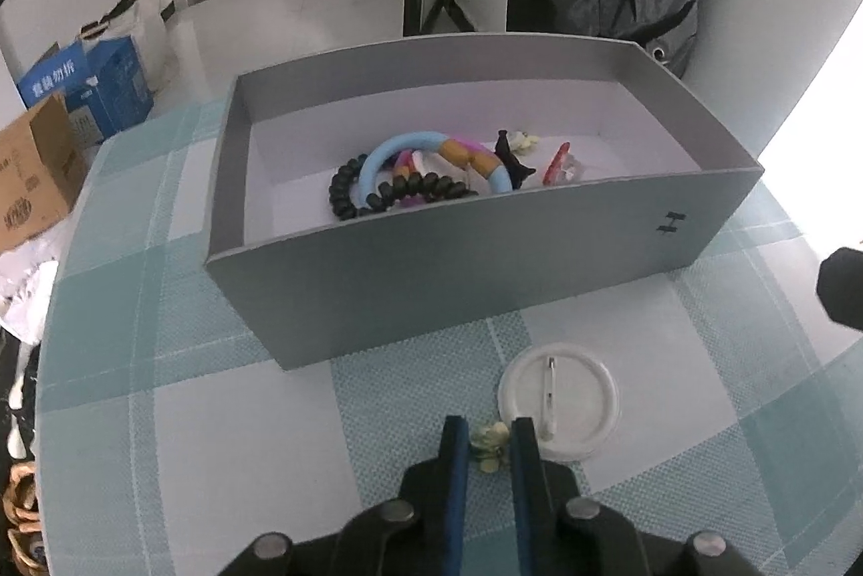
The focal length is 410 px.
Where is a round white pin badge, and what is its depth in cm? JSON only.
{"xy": [562, 398], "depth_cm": 13.6}
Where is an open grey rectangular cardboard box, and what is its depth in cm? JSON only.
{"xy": [485, 277], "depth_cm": 12.1}
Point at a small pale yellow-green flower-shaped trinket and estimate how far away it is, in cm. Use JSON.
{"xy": [490, 445], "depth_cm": 12.2}
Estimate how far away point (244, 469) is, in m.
0.11
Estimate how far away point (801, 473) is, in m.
0.13
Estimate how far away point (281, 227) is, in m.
0.15
